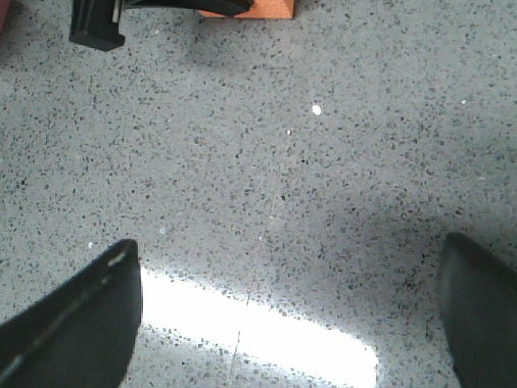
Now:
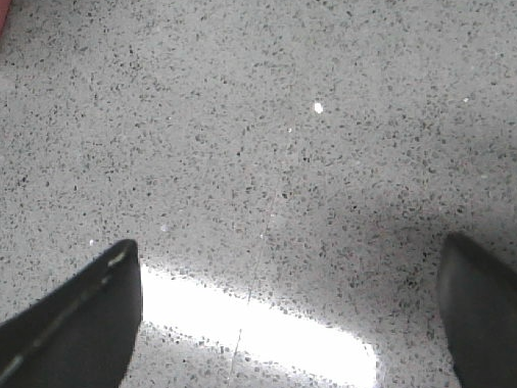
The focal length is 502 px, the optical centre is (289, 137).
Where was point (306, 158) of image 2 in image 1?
[304, 160]
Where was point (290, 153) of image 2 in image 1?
[289, 155]
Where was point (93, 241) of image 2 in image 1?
[92, 244]
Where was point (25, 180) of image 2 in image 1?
[24, 182]
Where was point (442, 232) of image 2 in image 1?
[441, 233]
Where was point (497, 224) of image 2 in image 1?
[495, 225]
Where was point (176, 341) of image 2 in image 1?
[175, 343]
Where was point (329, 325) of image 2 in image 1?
[328, 327]
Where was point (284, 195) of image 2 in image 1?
[283, 197]
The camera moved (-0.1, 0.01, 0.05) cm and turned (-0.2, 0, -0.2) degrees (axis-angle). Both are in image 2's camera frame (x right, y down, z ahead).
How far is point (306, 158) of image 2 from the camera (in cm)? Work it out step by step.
Same point in image 1: (304, 160)
Lens distortion: small
With the camera's turn undone = (304, 160) rotated by (0.2, 0, 0.2) degrees = (304, 158)
Shift in x = 304 − 306 = -2 px, too small to triangulate
Estimated depth ≈ 29.5 cm
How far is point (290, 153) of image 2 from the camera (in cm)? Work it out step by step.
Same point in image 1: (289, 155)
Lens distortion: small
With the camera's turn undone = (289, 155) rotated by (0.2, 0, 0.2) degrees = (289, 153)
Shift in x = 289 − 290 = -1 px, too small to triangulate
Estimated depth ≈ 29.8 cm
